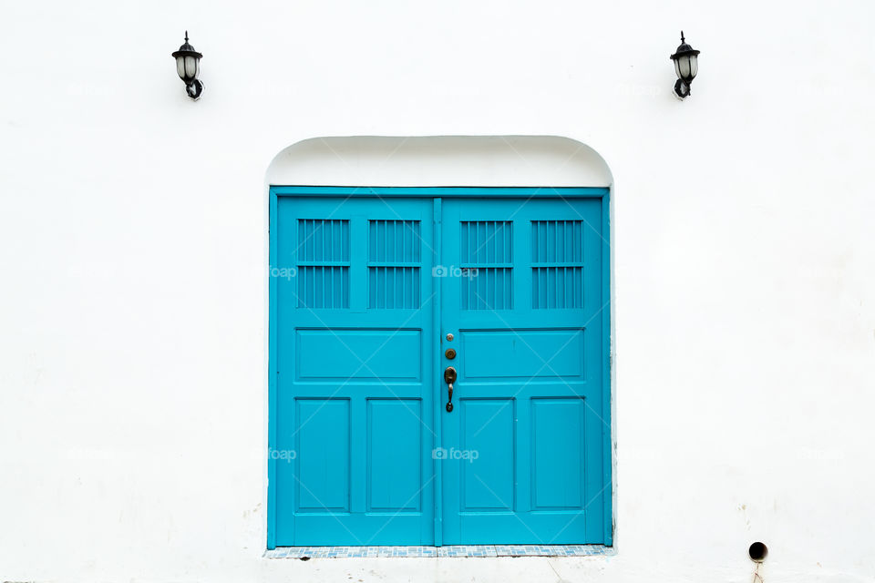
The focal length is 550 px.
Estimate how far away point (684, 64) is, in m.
2.76
